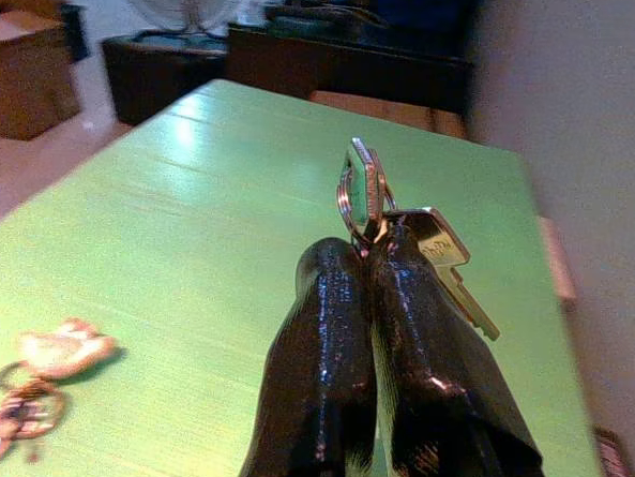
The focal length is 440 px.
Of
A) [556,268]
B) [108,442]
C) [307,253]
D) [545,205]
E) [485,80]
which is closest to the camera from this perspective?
[307,253]

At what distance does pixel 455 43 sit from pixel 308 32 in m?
0.321

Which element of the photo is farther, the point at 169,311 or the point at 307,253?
the point at 169,311

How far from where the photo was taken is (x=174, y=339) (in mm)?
277

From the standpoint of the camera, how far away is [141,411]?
9.43 inches

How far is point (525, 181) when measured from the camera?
19.66 inches

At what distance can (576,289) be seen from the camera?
37.5 cm

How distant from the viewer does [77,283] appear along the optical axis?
30.2cm

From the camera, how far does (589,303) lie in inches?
13.96

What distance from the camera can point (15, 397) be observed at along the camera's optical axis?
0.762 ft

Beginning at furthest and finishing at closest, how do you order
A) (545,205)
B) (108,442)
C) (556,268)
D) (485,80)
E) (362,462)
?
(485,80)
(545,205)
(556,268)
(108,442)
(362,462)

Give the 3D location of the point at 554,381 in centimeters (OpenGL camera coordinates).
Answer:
(15.9, -9.6, -28.7)

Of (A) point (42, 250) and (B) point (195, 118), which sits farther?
(B) point (195, 118)

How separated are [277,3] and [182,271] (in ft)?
2.786

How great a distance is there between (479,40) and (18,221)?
2.849 feet

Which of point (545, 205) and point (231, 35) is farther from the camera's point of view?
point (231, 35)

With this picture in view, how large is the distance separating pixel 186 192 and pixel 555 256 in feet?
1.147

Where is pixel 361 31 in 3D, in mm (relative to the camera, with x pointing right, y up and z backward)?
(93, 438, -902)

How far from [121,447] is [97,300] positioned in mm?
106

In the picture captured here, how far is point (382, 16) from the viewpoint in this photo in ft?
3.193

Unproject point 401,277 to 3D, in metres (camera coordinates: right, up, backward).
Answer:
(0.015, -0.007, -0.075)

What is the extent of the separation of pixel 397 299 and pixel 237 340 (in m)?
0.229

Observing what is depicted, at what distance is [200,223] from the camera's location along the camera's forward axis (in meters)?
0.370
